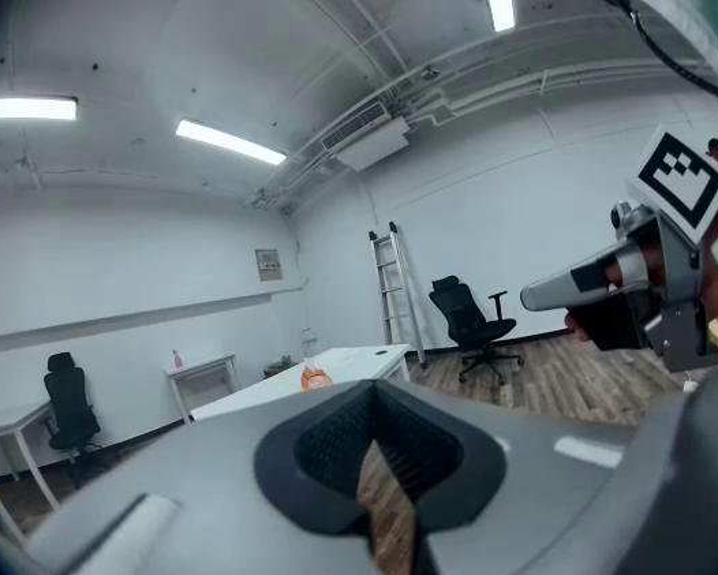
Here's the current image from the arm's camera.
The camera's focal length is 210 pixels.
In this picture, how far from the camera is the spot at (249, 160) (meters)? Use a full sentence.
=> The estimated depth of the spot at (249, 160) from the camera is 2.17 m.
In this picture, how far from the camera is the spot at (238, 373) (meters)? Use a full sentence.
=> The estimated depth of the spot at (238, 373) from the camera is 1.98 m.
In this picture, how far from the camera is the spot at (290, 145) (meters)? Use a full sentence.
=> The estimated depth of the spot at (290, 145) from the camera is 2.21 m.
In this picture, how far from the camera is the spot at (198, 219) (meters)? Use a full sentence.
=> The estimated depth of the spot at (198, 219) from the camera is 2.19 m.
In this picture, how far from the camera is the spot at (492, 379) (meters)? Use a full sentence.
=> The estimated depth of the spot at (492, 379) from the camera is 1.41 m.
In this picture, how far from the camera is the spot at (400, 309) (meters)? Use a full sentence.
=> The estimated depth of the spot at (400, 309) from the camera is 2.49 m.
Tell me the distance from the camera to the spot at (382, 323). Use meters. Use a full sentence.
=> The spot at (382, 323) sits 2.39 m from the camera.
